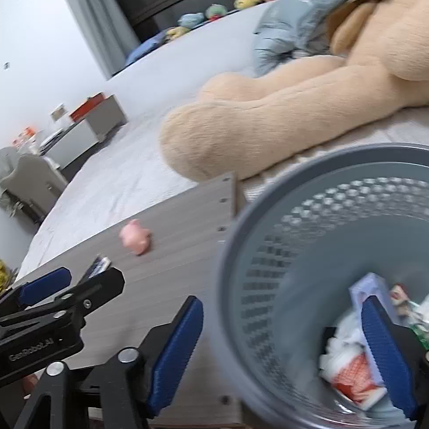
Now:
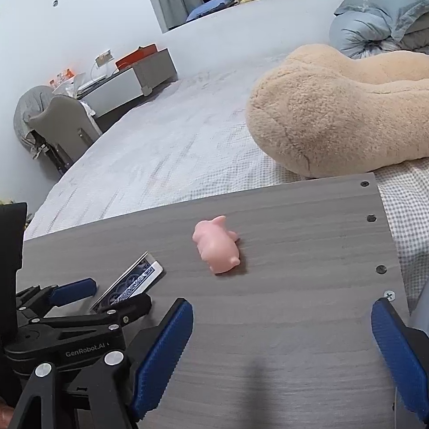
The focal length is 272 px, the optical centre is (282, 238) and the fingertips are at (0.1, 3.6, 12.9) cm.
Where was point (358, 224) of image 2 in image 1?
[214, 206]
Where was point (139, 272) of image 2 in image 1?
[96, 266]
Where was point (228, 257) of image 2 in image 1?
[138, 242]
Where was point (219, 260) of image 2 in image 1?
[134, 245]
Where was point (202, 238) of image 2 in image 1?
[125, 235]
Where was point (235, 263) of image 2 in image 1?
[144, 245]
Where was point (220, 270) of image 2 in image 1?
[138, 252]
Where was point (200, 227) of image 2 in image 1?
[124, 229]
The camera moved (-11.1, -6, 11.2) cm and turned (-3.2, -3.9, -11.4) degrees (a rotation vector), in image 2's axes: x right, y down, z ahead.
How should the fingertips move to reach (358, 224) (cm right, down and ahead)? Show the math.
In image 1: (214, 206)
Lens distortion: small
Corrected for the turn = (214, 206) rotated by (3.2, 3.9, 11.4) degrees = (242, 180)
Parallax in x = 242 - 358 = -116 px
Pixels from centre = 242 - 282 = -40 px
Depth = (focal length * move right - pixels from centre * move ahead) / parallax = (272 * (-11.1) - (-40) * 11.2) / (-116) = (-3019.2 - (-448)) / (-116) = -2571.2 / (-116) = 22.2 cm
Right of the camera ≈ 6.4 cm
Down from the camera ≈ -1.2 cm
Offset = (right, down, depth) - fingertips = (6.4, -1.2, 22.2) - (0.1, 3.6, 12.9) = (6.3, -4.8, 9.3) cm
Would closing now pinch that exact spot? no
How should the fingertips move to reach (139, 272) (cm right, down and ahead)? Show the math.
In image 1: (96, 266)
Lens distortion: too large to triangulate
Estimated depth ≈ 22.2 cm
Right of the camera ≈ -13.0 cm
Down from the camera ≈ 3.1 cm
Offset = (right, down, depth) - fingertips = (-13.0, 3.1, 22.2) - (0.1, 3.6, 12.9) = (-13.1, -0.5, 9.3) cm
Would closing now pinch that exact spot? no
